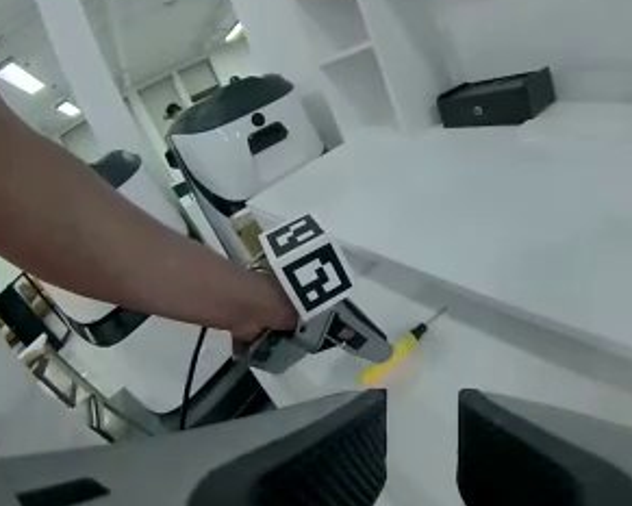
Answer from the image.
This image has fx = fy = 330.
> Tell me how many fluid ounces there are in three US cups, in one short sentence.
Three US cups equal 24 US fluid ounces.
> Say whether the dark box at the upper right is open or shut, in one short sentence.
The dark box is shut.
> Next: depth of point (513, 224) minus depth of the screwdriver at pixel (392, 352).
-6.4 cm
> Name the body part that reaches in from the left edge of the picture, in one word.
Arm
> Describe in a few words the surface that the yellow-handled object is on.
A plain white surface
